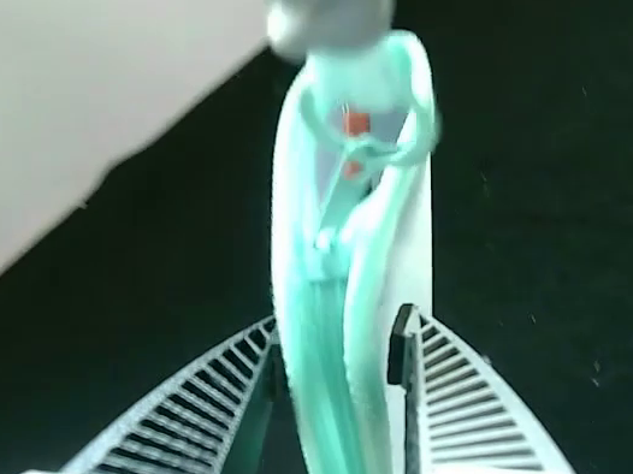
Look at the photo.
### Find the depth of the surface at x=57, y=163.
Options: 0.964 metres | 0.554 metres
0.554 metres

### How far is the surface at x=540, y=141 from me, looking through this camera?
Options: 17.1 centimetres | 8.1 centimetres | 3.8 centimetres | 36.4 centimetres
36.4 centimetres

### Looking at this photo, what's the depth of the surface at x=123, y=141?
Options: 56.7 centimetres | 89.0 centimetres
56.7 centimetres

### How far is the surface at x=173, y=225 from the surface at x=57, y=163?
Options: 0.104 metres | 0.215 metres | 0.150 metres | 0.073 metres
0.150 metres

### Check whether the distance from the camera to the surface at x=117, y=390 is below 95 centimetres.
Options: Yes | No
Yes

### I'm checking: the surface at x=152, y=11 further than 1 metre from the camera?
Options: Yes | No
No

